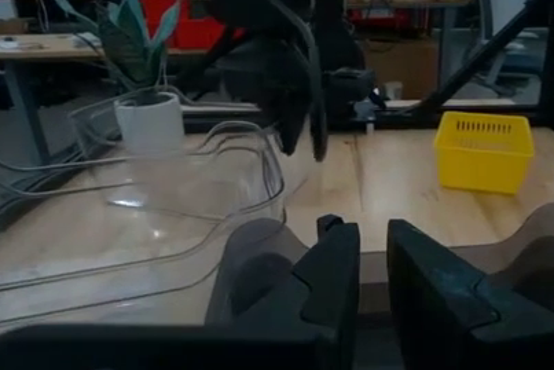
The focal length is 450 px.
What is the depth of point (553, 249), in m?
0.26
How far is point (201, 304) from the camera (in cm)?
36.3
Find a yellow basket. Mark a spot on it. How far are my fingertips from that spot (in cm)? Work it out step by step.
Where the fingertips would meet: pixel (379, 244), depth ≈ 11.0 cm
Yellow basket: pixel (483, 169), depth ≈ 54.0 cm
Forward = object depth - fingertip depth = 54.0 - 11.0 = 43.0 cm
Right of the fingertips ≈ 16.6 cm
Down from the fingertips ≈ -1.5 cm
Straight-line distance = sqrt(forward^2 + right^2 + down^2) = sqrt(43.0^2 + 16.6^2 + (-1.5)^2) = 46.1 cm
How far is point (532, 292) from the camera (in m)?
0.27
